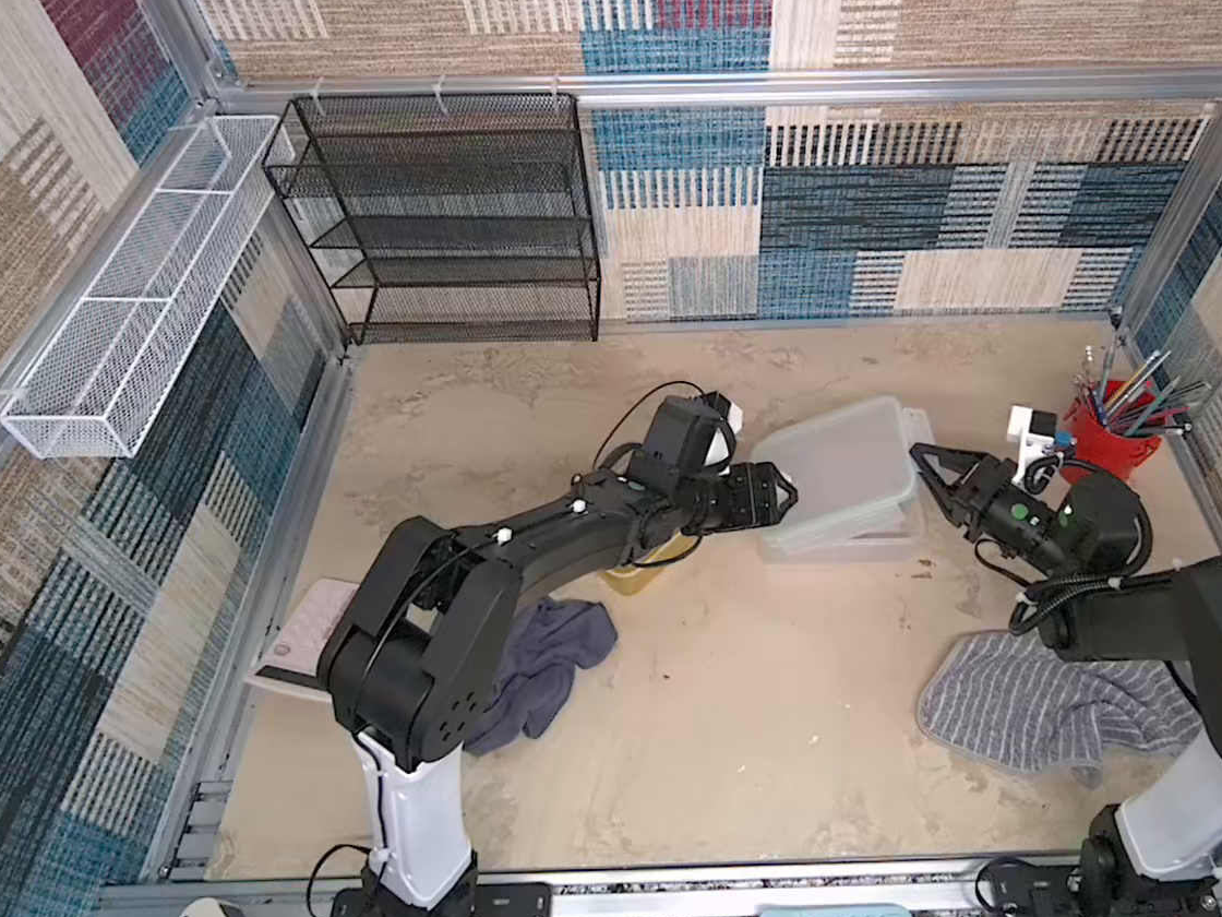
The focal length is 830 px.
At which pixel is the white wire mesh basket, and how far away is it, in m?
(107, 364), 0.734 m
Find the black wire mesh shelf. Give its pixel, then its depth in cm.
(423, 214), 111.1 cm
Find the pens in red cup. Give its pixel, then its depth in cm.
(1134, 402), 100.1 cm
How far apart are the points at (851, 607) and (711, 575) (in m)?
0.163
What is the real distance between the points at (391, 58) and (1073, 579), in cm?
89.9
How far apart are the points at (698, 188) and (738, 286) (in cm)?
17.6
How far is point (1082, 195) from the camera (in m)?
1.115
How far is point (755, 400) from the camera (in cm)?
114.4
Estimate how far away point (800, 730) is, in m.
0.861
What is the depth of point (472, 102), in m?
0.944
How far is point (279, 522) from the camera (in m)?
1.088
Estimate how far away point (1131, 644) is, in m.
0.649
